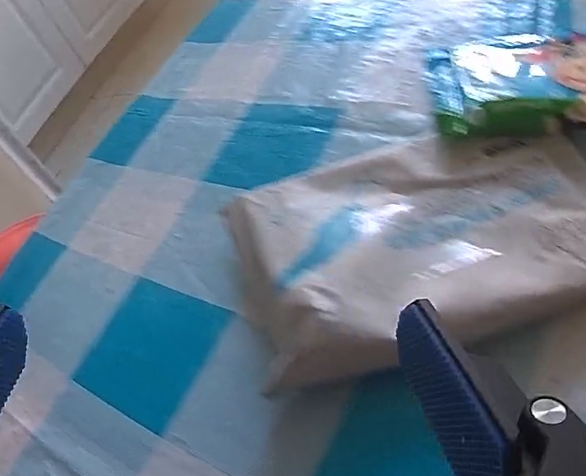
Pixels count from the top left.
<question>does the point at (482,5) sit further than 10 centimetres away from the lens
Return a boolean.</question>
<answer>true</answer>
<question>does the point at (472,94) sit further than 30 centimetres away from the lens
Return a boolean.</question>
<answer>false</answer>
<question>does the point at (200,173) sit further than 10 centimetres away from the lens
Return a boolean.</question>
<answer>true</answer>
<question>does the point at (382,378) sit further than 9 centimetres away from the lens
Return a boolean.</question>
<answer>true</answer>
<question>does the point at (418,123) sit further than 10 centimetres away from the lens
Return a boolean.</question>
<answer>true</answer>
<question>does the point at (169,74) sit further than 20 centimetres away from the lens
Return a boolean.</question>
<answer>true</answer>
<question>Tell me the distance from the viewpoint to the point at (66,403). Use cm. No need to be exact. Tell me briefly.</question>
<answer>Maybe 19 centimetres.</answer>
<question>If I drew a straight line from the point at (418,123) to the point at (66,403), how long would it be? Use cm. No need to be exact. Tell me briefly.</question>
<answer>Around 20 centimetres, point to point.</answer>
